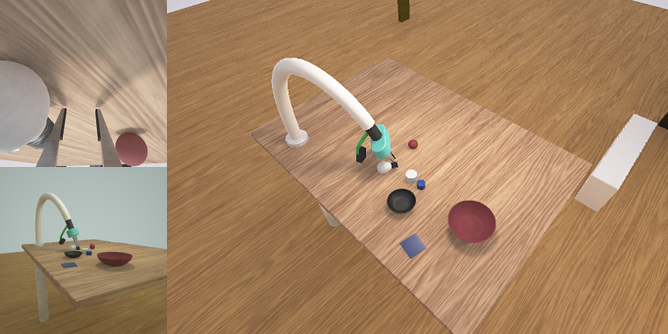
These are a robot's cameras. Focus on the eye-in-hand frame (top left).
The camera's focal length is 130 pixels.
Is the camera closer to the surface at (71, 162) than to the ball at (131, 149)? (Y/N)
N.
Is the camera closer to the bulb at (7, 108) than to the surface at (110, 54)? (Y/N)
Y.
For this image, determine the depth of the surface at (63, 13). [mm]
Around 55 mm.
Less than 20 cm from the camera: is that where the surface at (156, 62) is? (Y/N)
Y.
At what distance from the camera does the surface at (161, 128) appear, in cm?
Around 17.2 cm.
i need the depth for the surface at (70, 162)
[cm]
Around 53.6 cm.
